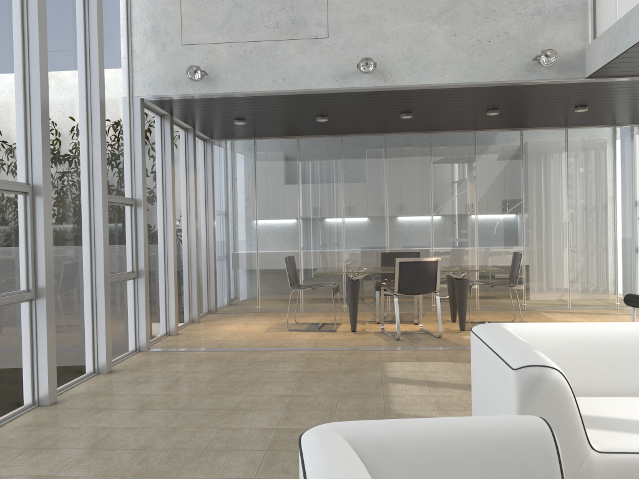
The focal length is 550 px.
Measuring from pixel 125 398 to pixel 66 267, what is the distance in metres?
1.19

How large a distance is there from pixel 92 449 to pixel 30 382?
1.15m

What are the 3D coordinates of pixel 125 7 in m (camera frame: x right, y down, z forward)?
(-2.03, -2.43, 5.78)

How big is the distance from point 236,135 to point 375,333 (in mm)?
3643

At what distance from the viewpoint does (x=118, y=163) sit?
18.2 ft

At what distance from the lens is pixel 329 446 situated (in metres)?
1.33

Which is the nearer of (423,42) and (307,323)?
(423,42)

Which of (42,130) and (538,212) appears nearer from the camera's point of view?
(42,130)

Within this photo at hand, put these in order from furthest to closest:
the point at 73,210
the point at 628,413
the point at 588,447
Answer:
1. the point at 73,210
2. the point at 628,413
3. the point at 588,447

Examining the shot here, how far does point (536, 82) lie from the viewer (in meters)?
5.52

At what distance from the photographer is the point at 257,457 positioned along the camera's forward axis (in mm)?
3036

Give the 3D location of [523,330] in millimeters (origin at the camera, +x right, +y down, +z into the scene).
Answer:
(1065, 478, 2892)

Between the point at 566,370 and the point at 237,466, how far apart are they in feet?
5.81

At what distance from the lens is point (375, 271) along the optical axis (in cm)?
664

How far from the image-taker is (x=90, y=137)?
4.92m

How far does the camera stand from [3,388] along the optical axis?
12.2 ft

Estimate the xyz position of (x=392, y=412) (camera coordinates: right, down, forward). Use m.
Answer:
(0.49, 1.17, 3.74)

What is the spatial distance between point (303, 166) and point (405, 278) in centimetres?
304

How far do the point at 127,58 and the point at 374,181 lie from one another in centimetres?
398

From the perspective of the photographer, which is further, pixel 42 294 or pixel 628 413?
pixel 42 294

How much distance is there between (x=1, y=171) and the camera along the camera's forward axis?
374 centimetres

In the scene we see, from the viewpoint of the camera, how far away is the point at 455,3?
5.56 m

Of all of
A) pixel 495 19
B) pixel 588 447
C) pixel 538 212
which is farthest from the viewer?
pixel 538 212
